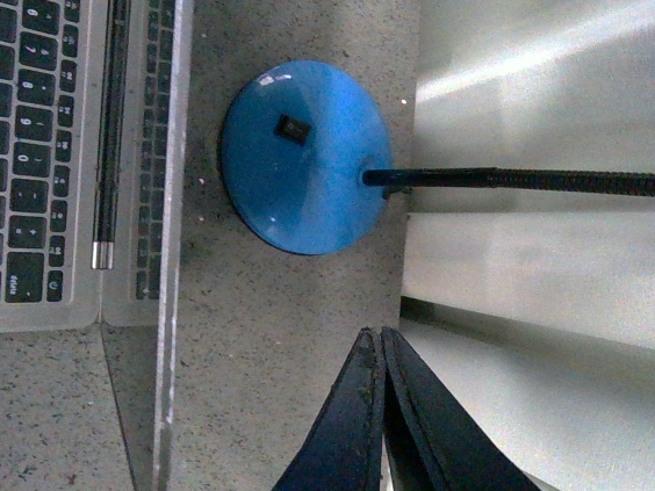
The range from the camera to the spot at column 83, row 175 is 0.254 meters.
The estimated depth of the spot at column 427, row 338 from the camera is 0.389 meters.
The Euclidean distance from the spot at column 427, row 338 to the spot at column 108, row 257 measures 0.254 meters.
